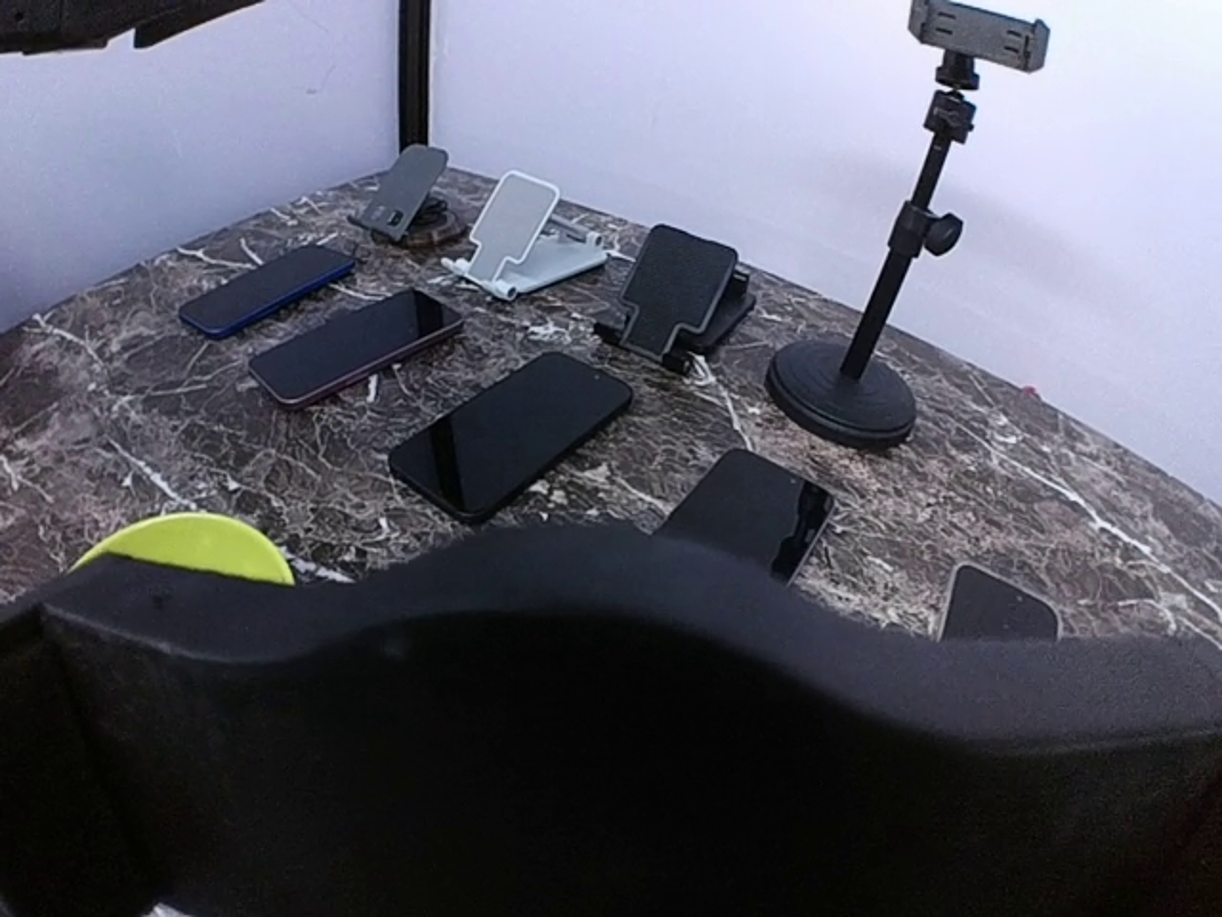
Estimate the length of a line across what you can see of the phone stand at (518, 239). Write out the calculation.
Real size ≈ 9.0 cm
Endpoints: (481, 213), (570, 276)
Apparent size = sqrt((570 - 481)^2 + (276 - 213)^2) = 109 px
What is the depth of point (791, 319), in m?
0.53
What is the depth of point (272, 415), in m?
0.37
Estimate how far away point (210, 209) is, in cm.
60.1
